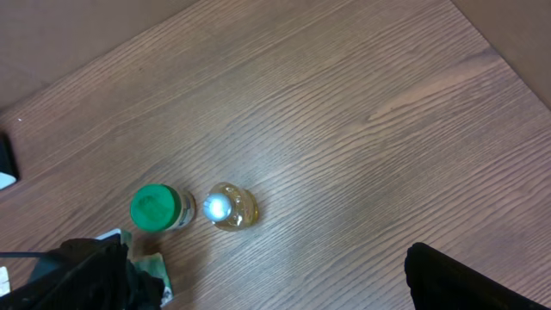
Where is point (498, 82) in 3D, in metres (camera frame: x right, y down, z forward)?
(0.382, -0.121, 0.467)

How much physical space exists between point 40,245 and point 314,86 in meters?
0.548

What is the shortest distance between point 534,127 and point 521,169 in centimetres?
7.5

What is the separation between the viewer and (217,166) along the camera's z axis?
0.477 meters

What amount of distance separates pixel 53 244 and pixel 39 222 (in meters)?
0.050

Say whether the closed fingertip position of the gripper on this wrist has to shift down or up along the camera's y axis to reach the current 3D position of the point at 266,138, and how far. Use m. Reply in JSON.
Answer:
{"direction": "up", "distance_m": 0.062}

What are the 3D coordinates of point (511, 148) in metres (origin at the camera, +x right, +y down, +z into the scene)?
(0.383, -0.009, 0.443)

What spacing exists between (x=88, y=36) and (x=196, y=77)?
0.202 m

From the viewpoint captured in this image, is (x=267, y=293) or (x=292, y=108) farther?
(x=292, y=108)

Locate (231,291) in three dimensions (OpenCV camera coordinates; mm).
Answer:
(-65, 215, 434)

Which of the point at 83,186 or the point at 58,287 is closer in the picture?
the point at 58,287

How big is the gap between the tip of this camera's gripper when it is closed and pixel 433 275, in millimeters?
49

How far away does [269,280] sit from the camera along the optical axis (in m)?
0.433

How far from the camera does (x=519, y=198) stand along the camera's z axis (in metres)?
0.427

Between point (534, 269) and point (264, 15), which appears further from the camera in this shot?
point (264, 15)

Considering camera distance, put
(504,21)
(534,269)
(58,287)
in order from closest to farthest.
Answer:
(58,287)
(534,269)
(504,21)

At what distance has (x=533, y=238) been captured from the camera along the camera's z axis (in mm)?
414

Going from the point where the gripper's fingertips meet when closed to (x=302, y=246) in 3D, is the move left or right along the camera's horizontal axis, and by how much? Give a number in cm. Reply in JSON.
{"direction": "right", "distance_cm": 4.7}

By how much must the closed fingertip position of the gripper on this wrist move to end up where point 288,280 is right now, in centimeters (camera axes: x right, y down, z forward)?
(2.5, 16.0, 33.5)

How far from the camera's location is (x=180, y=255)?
0.452 metres

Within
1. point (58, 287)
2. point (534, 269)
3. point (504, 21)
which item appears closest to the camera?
point (58, 287)

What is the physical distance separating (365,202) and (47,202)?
1.796 ft

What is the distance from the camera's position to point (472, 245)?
0.418 meters

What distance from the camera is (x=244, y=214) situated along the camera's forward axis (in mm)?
396

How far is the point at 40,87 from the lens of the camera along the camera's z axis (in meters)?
0.532

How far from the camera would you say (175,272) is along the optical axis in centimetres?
44.7

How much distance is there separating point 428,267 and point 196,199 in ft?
1.391
